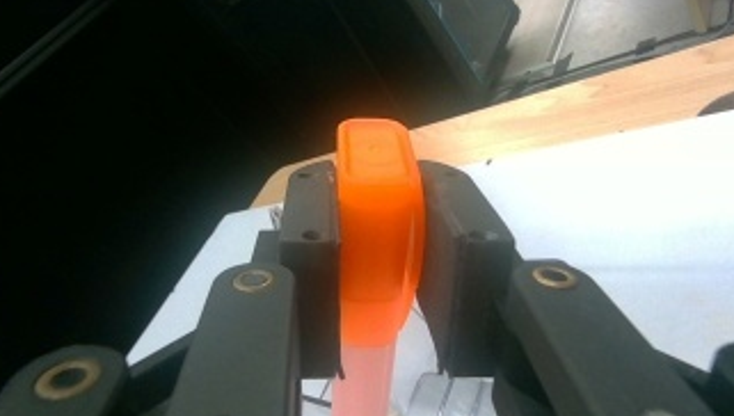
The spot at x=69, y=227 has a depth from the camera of 44 inches.
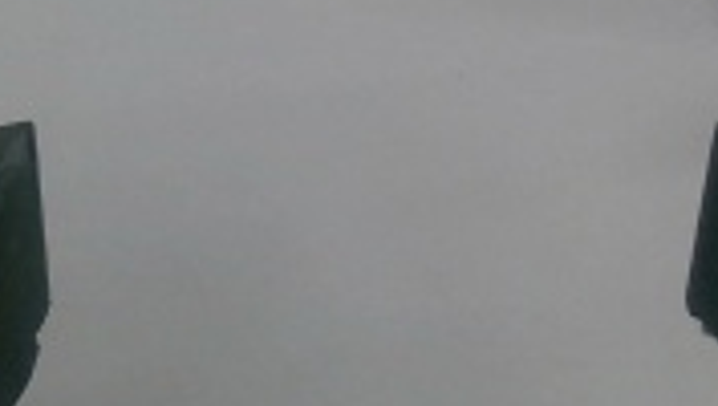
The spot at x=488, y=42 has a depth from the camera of 9 inches.
